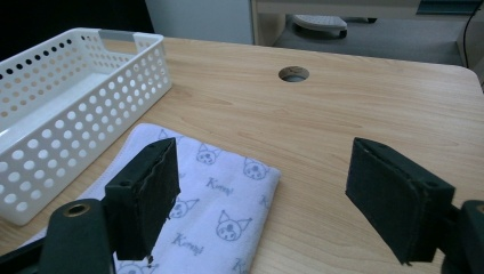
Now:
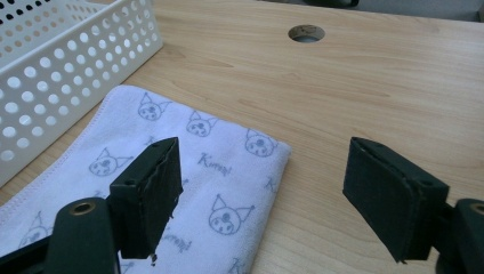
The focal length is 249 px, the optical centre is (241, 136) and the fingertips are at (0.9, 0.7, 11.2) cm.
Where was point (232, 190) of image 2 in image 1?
[234, 206]
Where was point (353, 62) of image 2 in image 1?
[332, 98]
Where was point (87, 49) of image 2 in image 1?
[113, 95]
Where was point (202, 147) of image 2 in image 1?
[209, 173]
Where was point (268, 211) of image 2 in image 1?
[263, 223]
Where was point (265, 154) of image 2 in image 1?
[259, 177]
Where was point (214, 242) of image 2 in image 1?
[220, 247]
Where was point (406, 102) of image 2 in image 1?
[375, 132]
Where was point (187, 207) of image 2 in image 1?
[199, 220]
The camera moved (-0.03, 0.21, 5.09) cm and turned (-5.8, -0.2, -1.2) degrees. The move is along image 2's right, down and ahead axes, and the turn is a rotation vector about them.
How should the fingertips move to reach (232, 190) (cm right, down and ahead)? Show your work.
Same point in image 1: (234, 206)
Lens distortion: small, but the shift is too small to rely on once the turn is undone
Depth ≈ 16.9 cm
Right of the camera = (x − centre x) × depth / focal length = (232 − 241) × 16.9 / 249 = -0.6 cm
Down from the camera = (y − centre y) × depth / focal length = (190 − 136) × 16.9 / 249 = 3.7 cm
From the fingertips = (right, down, depth) − fingertips = (-0.6, 3.7, 16.9) − (0.9, 0.7, 11.2) = (-1.5, 3.0, 5.7) cm
Between the fingers? no
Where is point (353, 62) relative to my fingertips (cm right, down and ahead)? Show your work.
Same point in image 1: (332, 98)
Lens distortion: small
With the camera's turn undone = (332, 98) rotated by (5.8, 0.2, 1.2) degrees = (336, 74)
Parallax in x = 336 − 353 = -17 px
Pixels from centre = 336 − 241 = 95 px
Depth = (focal length × move right − pixels from centre × move ahead) / parallax = (249 × (-0.03) − 95 × 5.09) / (-17) = (-7.47 − 483.55) / (-17) = -491.02 / (-17) = 28.9 cm
Right of the camera ≈ 13.1 cm
Down from the camera ≈ -8.7 cm
From the fingertips = (right, down, depth) − fingertips = (13.1, -8.7, 28.9) − (0.9, 0.7, 11.2) = (12.2, -9.4, 17.7) cm
Between the fingers? no
